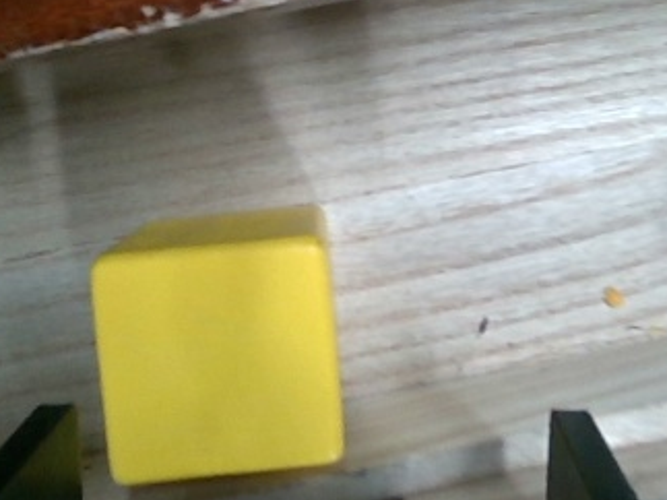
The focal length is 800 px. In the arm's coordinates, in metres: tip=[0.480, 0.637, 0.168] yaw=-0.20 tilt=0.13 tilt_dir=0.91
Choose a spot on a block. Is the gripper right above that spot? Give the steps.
Block: pixel (217, 344)
Going straight down, the gripper lands at: (322, 421)
Error right in the picture: about -0.021 m
Error up in the picture: about 0.017 m
Picture right, in the arm's axes = (cos(yaw), sin(yaw)) = (cos(-0.20), sin(-0.20)) = (0.980, -0.199)
Picture up, in the arm's axes = (-sin(yaw), cos(yaw)) = (0.199, 0.980)
Move = error right * picture right + error up * picture up = -0.021 * (0.980, -0.199) + 0.017 * (0.199, 0.980) = (-0.017, 0.021) m
Goal = tip + move = (0.480, 0.637) + (-0.017, 0.021) = (0.463, 0.658) m
Distance to move = sqrt((-0.017)^2 + 0.021^2) = 0.027 m
Lined up (within 0.02 m)? 0.027 >= 0.02, so no
